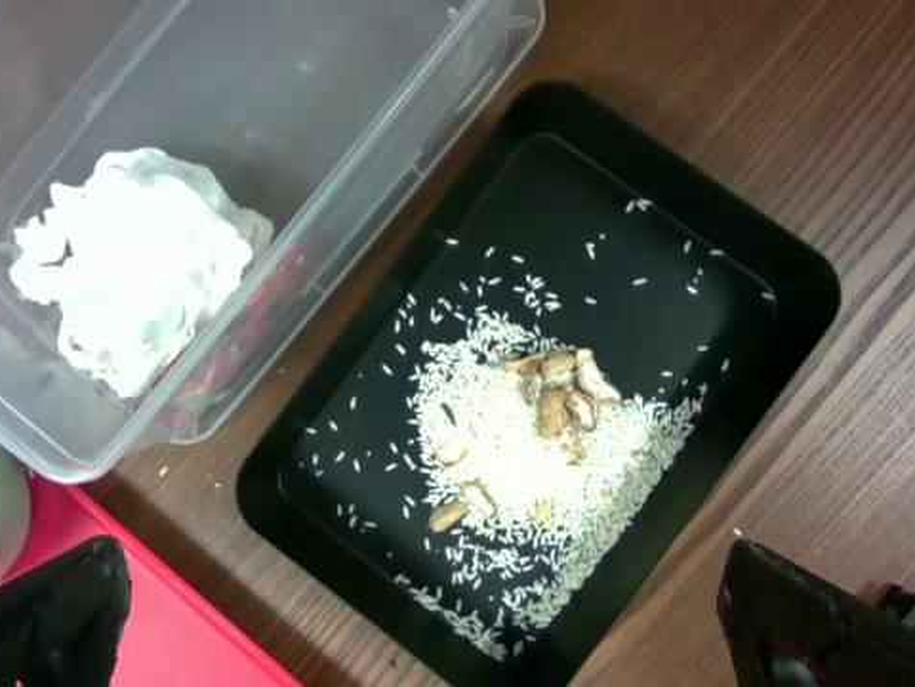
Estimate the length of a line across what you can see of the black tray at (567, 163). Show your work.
Actual size ≈ 27.3 cm
Edge pixels: (370, 619), (704, 175)
Apparent size = sqrt((704 - 370)^2 + (619 - 175)^2) = 556 px
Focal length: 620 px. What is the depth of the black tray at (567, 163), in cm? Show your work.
Depth = focal length * actual size / apparent size = 620 * 27.3 / 556 = 30.4 cm
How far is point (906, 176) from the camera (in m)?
0.33
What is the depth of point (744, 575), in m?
0.09
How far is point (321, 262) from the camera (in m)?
0.33
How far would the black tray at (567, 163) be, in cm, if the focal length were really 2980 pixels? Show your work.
Depth = focal length * actual size / apparent size = 2980 * 27.3 / 556 = 146.3 cm
